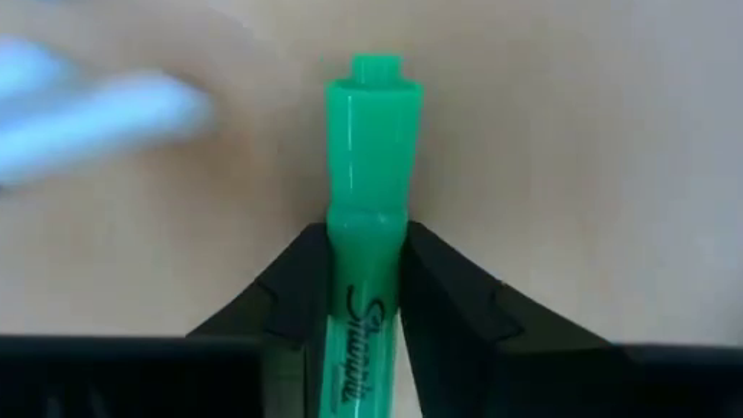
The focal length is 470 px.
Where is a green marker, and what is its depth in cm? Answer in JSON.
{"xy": [371, 129], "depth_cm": 8.0}
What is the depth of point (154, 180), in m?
0.10
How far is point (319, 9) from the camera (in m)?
0.09
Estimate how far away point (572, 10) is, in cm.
8.7
